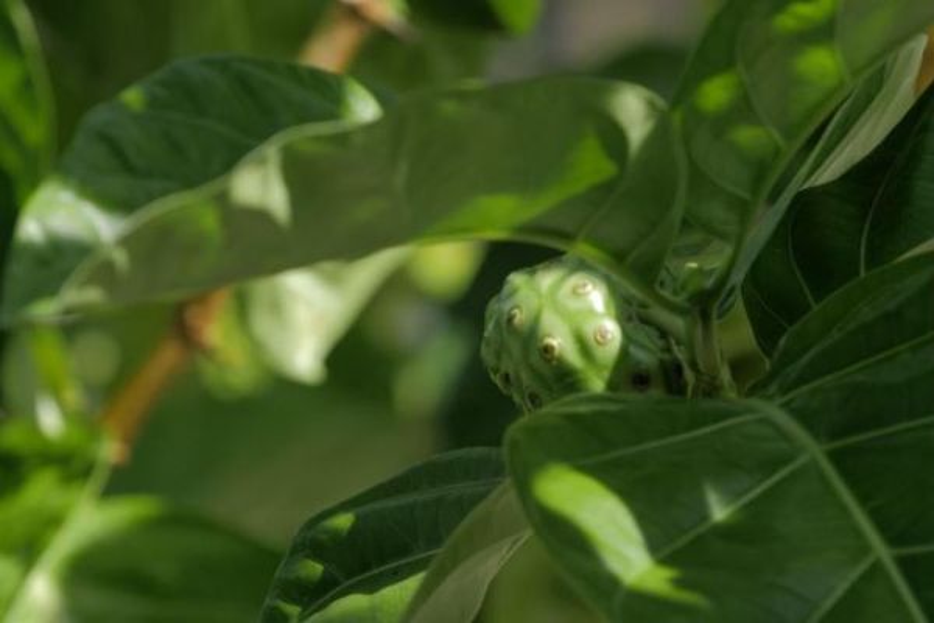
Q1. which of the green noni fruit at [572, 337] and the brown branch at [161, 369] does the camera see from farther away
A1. brown branch

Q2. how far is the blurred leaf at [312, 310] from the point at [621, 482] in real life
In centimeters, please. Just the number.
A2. 45.8

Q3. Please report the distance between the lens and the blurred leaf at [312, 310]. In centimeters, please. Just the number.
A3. 111.4

